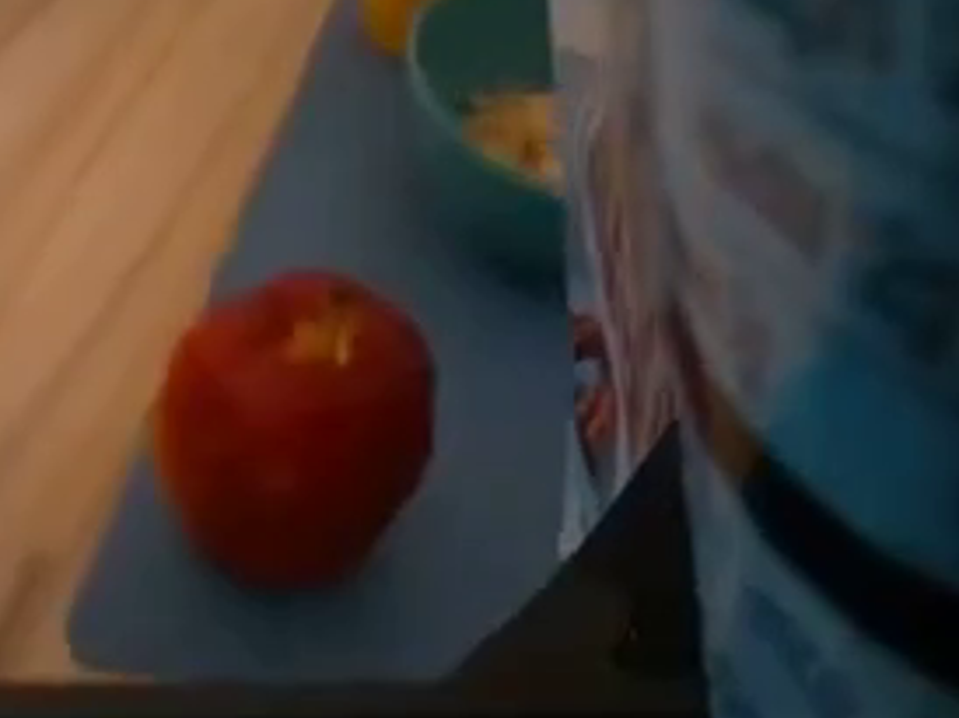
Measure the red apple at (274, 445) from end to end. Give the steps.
Physical span ≈ 8.3 cm
Edges: (198, 550), (382, 299)
Span in the image = √((382 − 198)² + (550 − 299)²) = 311 px
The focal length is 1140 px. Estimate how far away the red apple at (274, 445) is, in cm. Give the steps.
Depth = focal length × physical span / span in the image = 1140 × 8.3 / 311 = 30.4 cm
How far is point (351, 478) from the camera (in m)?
0.294
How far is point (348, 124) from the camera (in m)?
0.485
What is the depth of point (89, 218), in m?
0.411
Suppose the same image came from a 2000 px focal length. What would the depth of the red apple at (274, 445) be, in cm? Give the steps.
Depth = focal length × physical span / span in the image = 2000 × 8.3 / 311 = 53.4 cm
